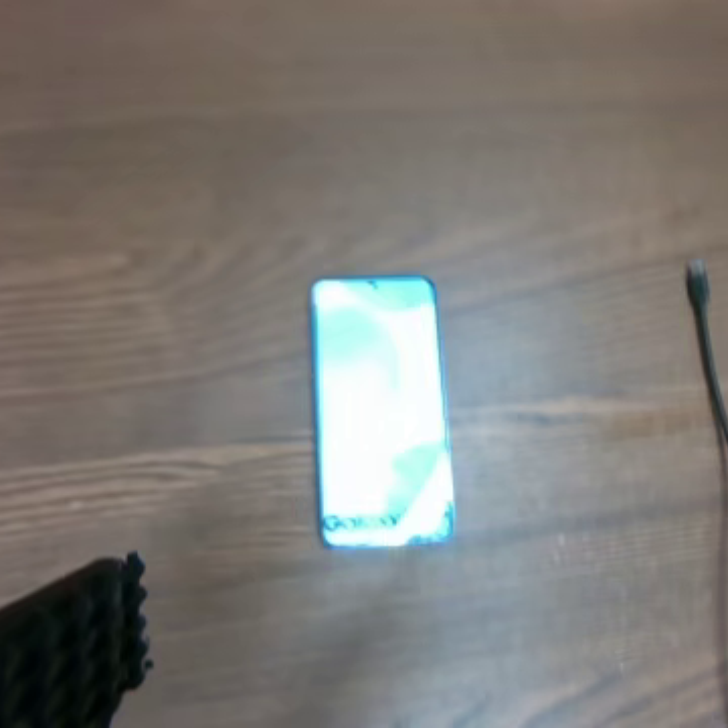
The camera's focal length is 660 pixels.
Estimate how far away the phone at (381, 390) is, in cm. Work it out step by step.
Physical size ≈ 15.6 cm
Edge pixels: (376, 278), (388, 545)
Size in pixels = √((388 − 376)² + (545 − 278)²) = 267 px
Depth = focal length × physical size ÷ size in pixels = 660 × 15.6 ÷ 267 = 38.6 cm
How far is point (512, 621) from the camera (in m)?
0.37
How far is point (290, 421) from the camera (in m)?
0.38
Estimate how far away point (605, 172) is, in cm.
45.4
